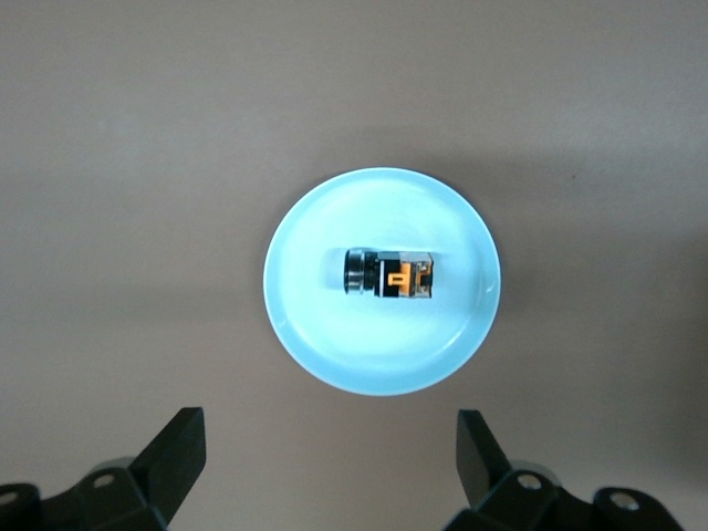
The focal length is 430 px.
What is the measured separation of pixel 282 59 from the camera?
1.034ft

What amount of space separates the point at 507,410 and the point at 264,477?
9.20 inches

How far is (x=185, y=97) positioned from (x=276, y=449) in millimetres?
312

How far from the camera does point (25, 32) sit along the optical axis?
1.038 feet

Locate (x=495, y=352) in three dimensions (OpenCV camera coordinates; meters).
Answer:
(0.118, 0.070, 0.367)

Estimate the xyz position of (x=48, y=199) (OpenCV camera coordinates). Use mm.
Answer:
(-252, -58, 346)

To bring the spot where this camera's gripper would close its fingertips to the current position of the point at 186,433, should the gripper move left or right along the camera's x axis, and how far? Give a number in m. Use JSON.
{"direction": "left", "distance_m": 0.044}

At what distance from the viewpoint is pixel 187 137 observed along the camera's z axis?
0.33 meters

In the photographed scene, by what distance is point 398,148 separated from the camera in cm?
32.9

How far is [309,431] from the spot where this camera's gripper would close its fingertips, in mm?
245

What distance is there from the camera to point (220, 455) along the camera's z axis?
1.314ft

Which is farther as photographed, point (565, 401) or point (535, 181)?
point (565, 401)

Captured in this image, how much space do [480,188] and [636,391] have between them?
227 mm

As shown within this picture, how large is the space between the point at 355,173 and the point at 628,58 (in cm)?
21.4

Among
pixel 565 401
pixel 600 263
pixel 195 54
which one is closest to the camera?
pixel 195 54

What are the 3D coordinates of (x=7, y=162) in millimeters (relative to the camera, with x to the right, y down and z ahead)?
(-280, -86, 340)

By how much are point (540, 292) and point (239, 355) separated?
261 millimetres

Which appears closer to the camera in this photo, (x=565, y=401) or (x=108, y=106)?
(x=108, y=106)

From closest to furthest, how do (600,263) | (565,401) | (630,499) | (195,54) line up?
(630,499)
(195,54)
(600,263)
(565,401)

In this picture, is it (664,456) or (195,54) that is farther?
(664,456)

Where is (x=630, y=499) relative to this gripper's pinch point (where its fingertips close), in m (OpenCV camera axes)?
(0.071, -0.011, -0.069)

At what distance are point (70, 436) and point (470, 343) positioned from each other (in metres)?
0.38

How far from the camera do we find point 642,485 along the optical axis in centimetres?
39.3

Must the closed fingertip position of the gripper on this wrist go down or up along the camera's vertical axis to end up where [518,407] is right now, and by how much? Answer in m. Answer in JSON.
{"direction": "down", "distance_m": 0.060}

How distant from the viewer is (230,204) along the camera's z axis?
343 mm

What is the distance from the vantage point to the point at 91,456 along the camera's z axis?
0.41m

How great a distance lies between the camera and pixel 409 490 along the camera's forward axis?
15.88 inches
